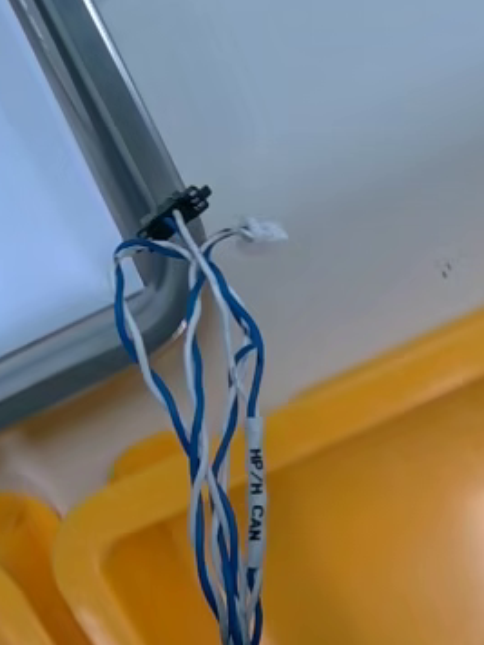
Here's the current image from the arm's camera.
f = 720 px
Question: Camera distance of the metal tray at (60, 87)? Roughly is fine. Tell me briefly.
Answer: Estimated at 26 cm.

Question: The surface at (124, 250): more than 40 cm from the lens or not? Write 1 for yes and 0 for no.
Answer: 0

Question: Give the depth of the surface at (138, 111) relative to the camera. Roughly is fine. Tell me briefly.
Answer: Depth: 24 cm.

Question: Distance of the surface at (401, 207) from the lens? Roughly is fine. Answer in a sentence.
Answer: The camera is 27 cm from the surface at (401, 207).

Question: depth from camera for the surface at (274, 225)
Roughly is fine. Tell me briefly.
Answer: Maybe 27 cm.

